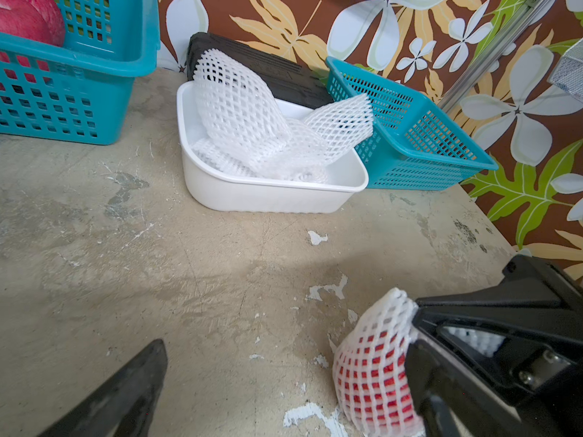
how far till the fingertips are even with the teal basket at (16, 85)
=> 153 mm.
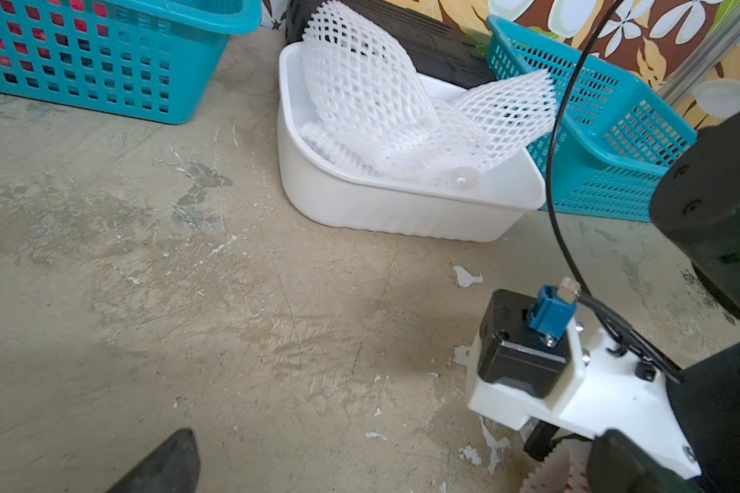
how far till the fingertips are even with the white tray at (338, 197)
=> 198 mm.
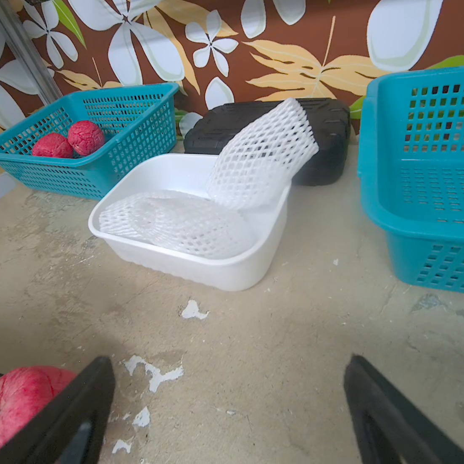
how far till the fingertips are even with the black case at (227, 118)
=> 424 mm.
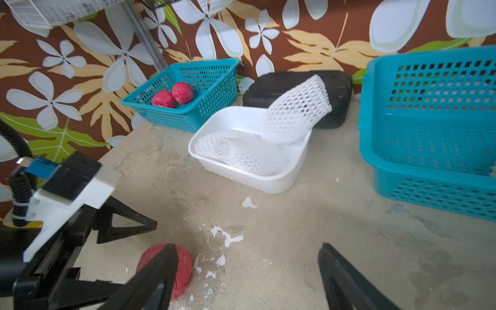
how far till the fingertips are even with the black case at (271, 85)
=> 411 mm.
